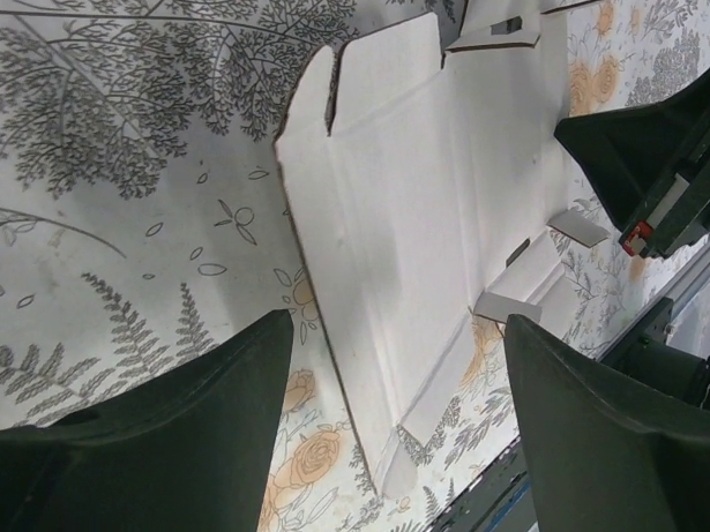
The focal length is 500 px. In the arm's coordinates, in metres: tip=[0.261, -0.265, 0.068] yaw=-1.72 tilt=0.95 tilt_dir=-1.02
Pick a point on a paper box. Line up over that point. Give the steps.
Paper box: at (420, 154)
Where the gripper would land: (286, 274)
Offset right in the image ≈ 0.070 m
Offset up in the image ≈ 0.040 m
Image right, in the arm's axes = (cos(yaw), sin(yaw)) = (cos(-1.72), sin(-1.72)) = (-0.149, -0.989)
Image up, in the arm's axes = (-sin(yaw), cos(yaw)) = (0.989, -0.149)
Move = offset right * image right + offset up * image up = 0.070 * (-0.149, -0.989) + 0.040 * (0.989, -0.149) = (0.029, -0.075) m
Goal = tip + move = (0.261, -0.265) + (0.029, -0.075) = (0.290, -0.340) m
Distance to move = sqrt(0.029^2 + (-0.075)^2) = 0.080 m
Lined up to begin with (within 0.02 m)? 0.080 >= 0.02, so no
